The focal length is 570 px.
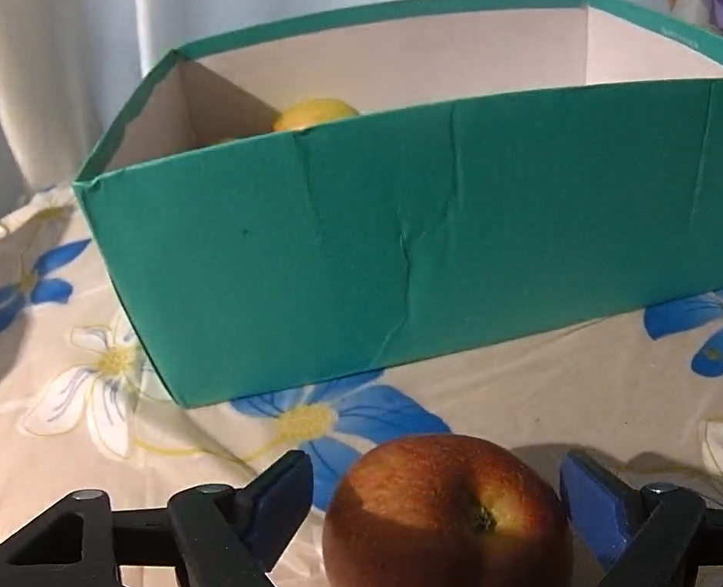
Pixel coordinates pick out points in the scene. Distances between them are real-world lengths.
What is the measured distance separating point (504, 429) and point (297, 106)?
0.769ft

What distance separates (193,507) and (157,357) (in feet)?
0.442

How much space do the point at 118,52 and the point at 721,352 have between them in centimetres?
50.7

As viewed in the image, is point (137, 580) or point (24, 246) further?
point (24, 246)

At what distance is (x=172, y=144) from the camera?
306mm

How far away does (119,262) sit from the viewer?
18.8cm

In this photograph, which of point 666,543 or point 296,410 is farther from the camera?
point 296,410

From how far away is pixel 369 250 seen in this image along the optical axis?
19.8 centimetres

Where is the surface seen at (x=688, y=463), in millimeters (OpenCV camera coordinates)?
(116, 61, 175)

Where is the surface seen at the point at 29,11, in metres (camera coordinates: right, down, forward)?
(-0.282, -0.233, 0.376)

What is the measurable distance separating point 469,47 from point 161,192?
26.1cm

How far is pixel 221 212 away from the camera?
0.182 metres

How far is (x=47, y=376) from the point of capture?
263 millimetres

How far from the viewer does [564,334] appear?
23.6 cm

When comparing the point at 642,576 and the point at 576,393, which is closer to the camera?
the point at 642,576

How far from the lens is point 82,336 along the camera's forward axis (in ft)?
0.927

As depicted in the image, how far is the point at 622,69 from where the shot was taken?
32.6 cm
